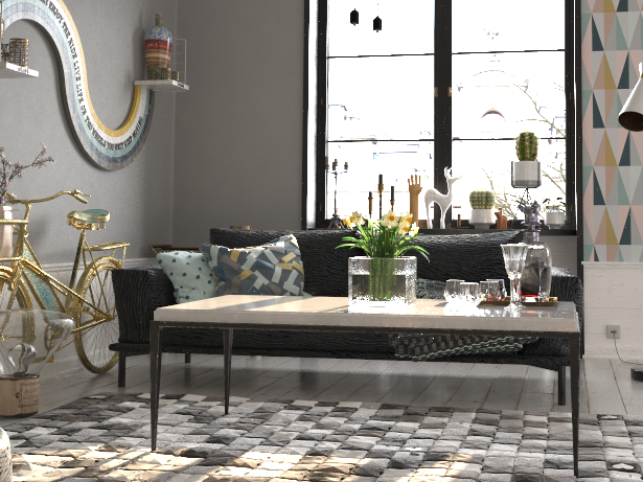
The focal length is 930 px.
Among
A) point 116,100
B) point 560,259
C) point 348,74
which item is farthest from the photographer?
point 348,74

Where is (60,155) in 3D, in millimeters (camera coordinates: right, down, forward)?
(-1404, -467, 5069)

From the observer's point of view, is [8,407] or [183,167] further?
[183,167]

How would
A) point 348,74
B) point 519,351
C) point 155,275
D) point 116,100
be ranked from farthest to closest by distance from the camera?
point 348,74 → point 116,100 → point 155,275 → point 519,351

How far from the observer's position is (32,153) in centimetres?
482

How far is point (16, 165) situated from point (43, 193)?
528 mm

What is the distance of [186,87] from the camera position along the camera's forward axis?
19.7 ft

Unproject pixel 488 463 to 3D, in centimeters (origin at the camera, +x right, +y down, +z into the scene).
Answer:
(55, 73, 309)

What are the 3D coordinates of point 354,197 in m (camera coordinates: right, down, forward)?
(1.37, -1.80, 37.84)

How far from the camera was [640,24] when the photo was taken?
5625 mm

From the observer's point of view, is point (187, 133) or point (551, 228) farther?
point (187, 133)

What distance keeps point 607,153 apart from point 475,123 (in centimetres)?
3139

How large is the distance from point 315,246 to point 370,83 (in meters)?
33.3

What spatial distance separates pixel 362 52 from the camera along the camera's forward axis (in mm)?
37703

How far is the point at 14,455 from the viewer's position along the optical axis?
3.27 m

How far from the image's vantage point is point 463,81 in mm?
36596

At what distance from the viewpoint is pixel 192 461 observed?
125 inches

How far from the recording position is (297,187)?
6.22 m

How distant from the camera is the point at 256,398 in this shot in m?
4.40

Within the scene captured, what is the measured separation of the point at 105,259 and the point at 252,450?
2.15 m

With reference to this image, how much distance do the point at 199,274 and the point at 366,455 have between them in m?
1.85

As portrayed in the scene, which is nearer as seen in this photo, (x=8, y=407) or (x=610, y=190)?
(x=8, y=407)

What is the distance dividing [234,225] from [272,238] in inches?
48.6
